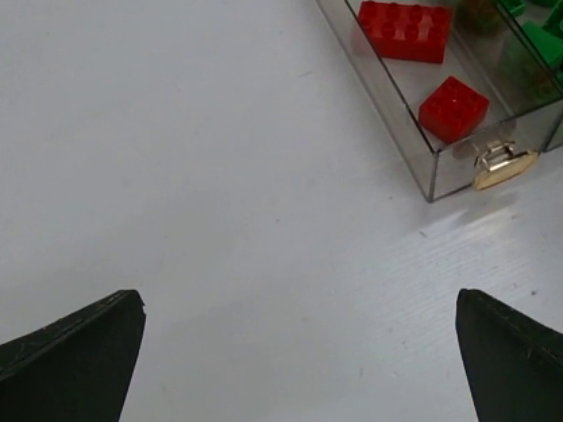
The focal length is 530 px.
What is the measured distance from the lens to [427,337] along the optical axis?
299 millimetres

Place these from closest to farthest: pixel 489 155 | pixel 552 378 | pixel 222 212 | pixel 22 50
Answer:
pixel 552 378 → pixel 489 155 → pixel 222 212 → pixel 22 50

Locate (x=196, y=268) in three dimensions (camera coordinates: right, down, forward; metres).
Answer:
(-0.055, 0.038, 0.344)

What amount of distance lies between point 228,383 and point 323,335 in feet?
0.207

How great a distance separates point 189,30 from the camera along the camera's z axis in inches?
16.80

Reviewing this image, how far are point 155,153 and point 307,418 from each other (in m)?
0.211

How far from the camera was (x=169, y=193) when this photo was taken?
370mm

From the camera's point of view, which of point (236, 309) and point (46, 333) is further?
point (236, 309)

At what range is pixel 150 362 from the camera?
325 millimetres

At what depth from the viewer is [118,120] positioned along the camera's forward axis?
1.325ft

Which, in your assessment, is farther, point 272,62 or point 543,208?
point 272,62

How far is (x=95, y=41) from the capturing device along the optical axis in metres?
0.440

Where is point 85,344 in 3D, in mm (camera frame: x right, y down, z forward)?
(-43, 29, 117)

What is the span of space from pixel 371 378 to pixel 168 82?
0.262 m

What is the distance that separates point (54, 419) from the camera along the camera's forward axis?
0.103 meters

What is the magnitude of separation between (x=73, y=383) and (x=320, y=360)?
0.697 feet

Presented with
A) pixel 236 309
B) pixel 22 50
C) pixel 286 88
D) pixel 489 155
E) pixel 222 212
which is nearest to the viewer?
pixel 489 155

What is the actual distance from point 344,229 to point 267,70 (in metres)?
0.140

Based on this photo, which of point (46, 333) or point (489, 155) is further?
point (489, 155)

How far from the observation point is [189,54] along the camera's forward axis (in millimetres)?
417

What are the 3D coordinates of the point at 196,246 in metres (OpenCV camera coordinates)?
(-0.055, 0.023, 0.351)

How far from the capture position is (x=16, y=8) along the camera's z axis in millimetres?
471

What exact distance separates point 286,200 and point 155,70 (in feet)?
0.508
